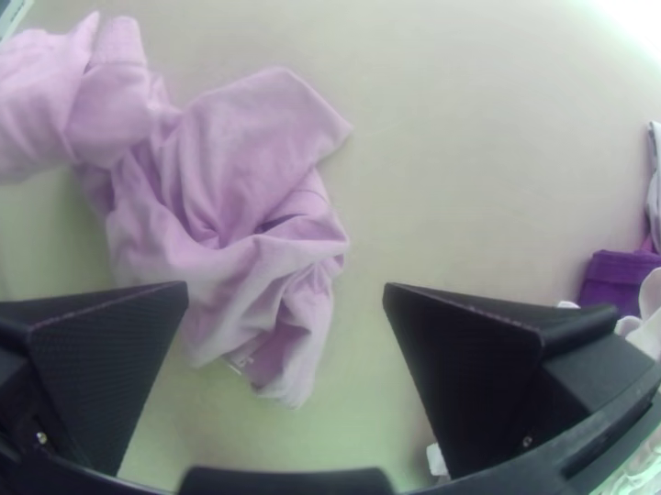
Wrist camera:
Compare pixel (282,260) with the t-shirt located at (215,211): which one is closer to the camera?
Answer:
Pixel (282,260)
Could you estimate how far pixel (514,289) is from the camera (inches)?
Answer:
7.4 inches
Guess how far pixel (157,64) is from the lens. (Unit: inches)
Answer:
8.6 inches
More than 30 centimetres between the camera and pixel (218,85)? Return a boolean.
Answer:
False
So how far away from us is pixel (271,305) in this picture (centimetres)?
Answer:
14.8 centimetres
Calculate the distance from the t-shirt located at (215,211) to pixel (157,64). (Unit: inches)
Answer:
6.7 inches
